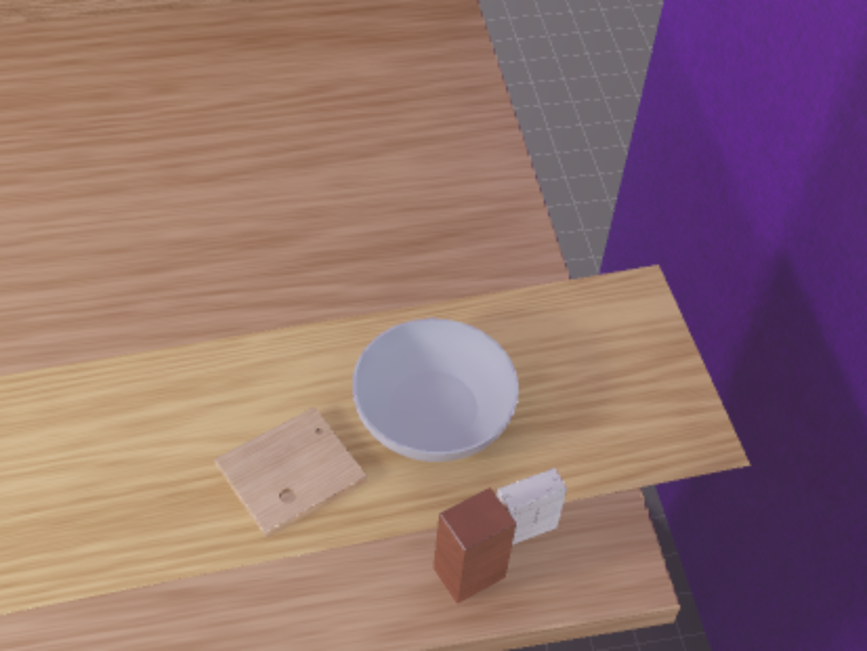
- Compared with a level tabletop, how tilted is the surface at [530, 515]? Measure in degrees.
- 90 deg.
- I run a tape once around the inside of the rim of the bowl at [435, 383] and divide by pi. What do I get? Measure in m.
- 0.13 m.
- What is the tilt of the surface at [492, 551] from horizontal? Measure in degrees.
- 90 deg.
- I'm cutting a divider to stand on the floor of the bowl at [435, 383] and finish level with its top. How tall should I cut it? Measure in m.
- 0.03 m.
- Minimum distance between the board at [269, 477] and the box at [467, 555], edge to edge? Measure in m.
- 0.09 m.
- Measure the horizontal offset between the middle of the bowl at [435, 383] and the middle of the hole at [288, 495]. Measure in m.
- 0.15 m.
